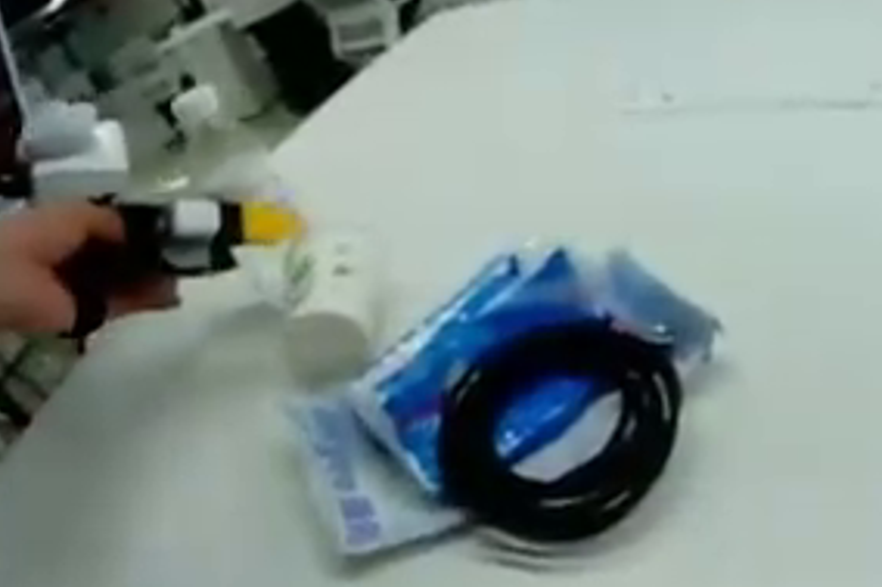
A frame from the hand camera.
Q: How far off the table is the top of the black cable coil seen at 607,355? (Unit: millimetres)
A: ~31 mm
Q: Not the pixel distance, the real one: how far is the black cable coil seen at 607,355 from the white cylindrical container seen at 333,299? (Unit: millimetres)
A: ~164 mm
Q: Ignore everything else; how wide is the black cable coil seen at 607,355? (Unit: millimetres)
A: ~104 mm
